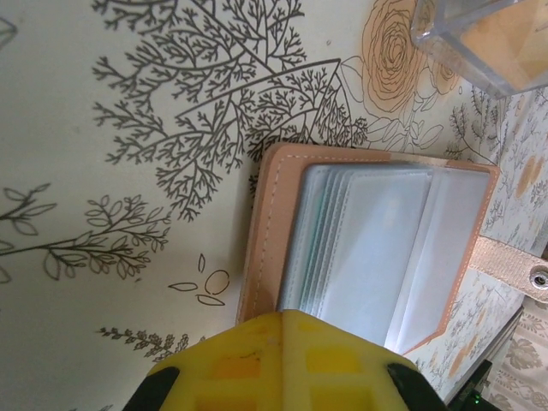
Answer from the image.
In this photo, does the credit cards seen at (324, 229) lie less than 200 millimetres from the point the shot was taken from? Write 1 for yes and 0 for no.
1
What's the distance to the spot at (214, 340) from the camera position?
75 millimetres
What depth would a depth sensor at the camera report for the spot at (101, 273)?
65 millimetres
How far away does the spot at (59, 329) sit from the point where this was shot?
63 millimetres
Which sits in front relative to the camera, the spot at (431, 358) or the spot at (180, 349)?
The spot at (180, 349)
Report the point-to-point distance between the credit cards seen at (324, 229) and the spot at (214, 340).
40 millimetres
